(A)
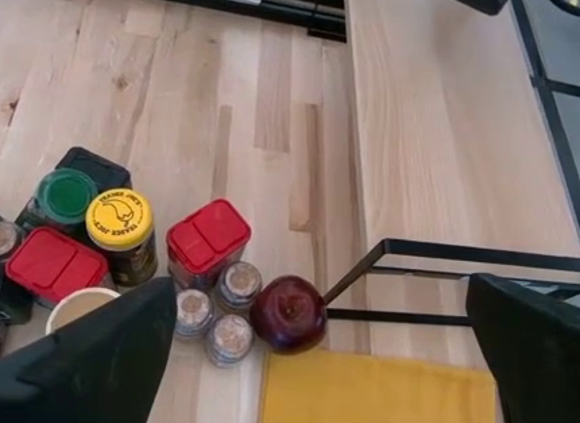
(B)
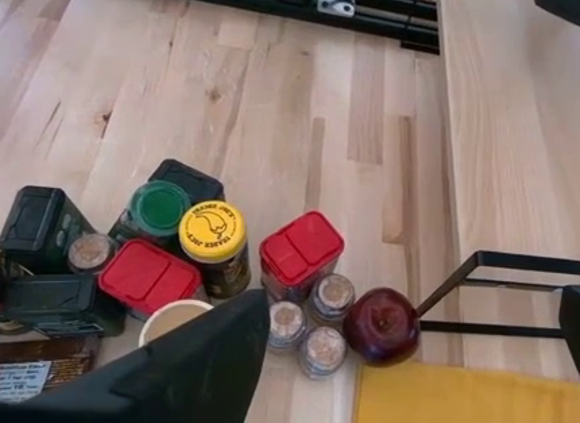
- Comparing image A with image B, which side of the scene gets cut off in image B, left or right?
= right
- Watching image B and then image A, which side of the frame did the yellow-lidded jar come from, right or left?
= right
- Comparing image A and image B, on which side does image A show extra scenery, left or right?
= right
